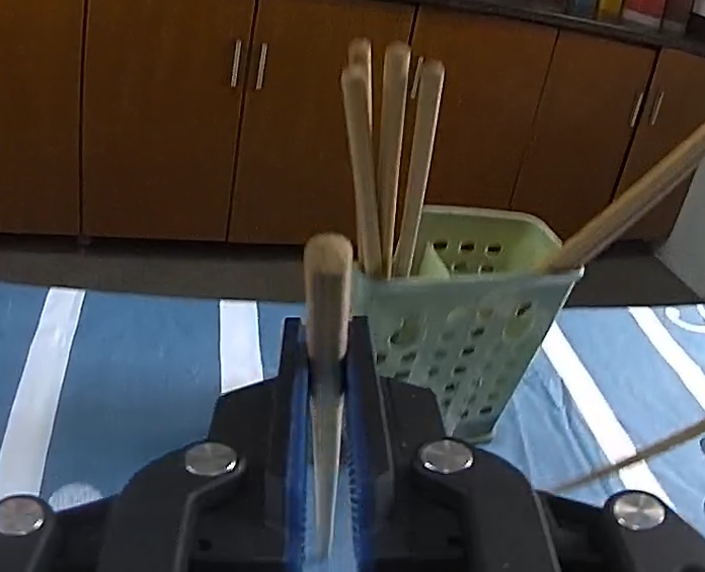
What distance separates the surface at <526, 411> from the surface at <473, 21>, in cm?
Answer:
Around 122.5cm, point to point.
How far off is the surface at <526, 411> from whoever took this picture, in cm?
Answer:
The depth is 44.1cm.
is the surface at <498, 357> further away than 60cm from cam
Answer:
no
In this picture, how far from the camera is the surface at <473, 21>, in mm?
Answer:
Estimated at 1407mm.
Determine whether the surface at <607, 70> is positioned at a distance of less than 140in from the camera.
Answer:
yes
